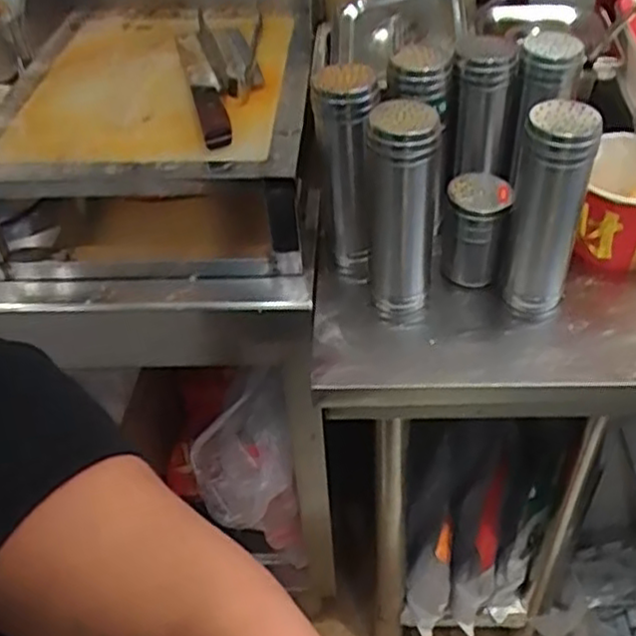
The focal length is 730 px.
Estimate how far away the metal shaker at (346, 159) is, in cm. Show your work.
Endpoints: (349, 62), (349, 279)
Real size ≈ 21.8 cm
Size in the image = 279 − 62 = 217 px
Distance = focal length × real size ÷ size in the image = 730 × 21.8 ÷ 217 = 73.3 cm
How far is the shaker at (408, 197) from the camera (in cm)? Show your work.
Endpoints: (403, 98), (403, 322)
Real size ≈ 21.1 cm
Size in the image = 322 − 98 = 224 px
Distance = focal length × real size ÷ size in the image = 730 × 21.1 ÷ 224 = 68.8 cm
